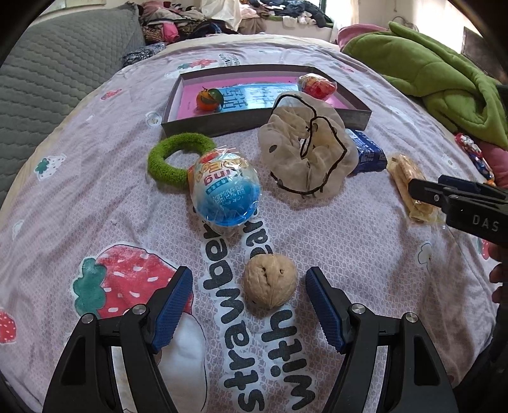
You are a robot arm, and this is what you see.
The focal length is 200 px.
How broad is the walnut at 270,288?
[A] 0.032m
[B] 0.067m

[A] 0.032m

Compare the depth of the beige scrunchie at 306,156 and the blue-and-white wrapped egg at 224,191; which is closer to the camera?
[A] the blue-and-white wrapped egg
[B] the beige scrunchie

[A] the blue-and-white wrapped egg

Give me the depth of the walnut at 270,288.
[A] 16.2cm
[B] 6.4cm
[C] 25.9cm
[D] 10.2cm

[D] 10.2cm

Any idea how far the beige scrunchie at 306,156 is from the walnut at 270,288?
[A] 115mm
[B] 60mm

[A] 115mm

